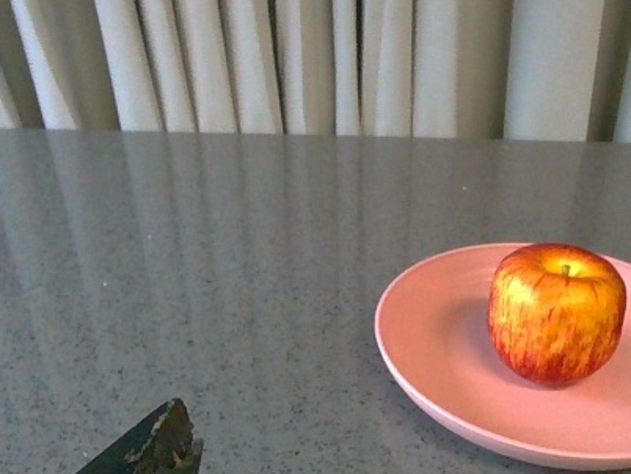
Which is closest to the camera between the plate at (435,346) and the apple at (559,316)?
the apple

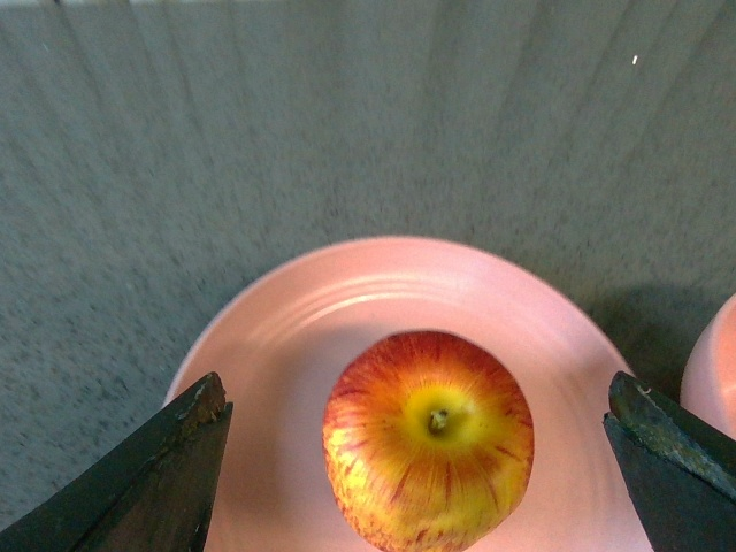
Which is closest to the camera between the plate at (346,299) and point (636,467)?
point (636,467)

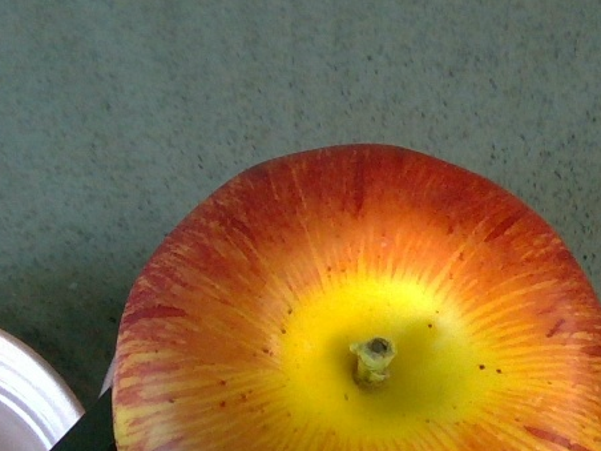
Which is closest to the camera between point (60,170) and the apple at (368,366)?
the apple at (368,366)

